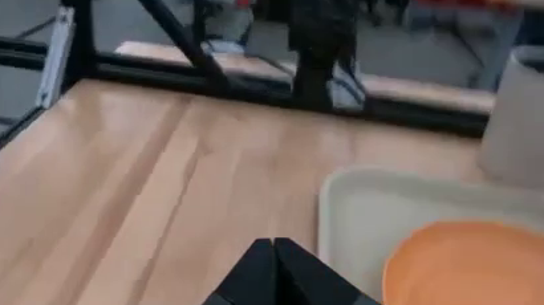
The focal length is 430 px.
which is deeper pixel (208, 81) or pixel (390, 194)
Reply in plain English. That's pixel (208, 81).
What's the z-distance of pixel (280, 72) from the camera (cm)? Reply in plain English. Looks like 69.7cm.
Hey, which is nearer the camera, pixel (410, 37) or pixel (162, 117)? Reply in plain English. Looks like pixel (162, 117).
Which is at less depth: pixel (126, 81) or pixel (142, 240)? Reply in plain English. Pixel (142, 240) is the nearer one.
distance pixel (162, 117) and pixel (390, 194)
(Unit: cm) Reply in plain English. Straight line: 30.8cm.
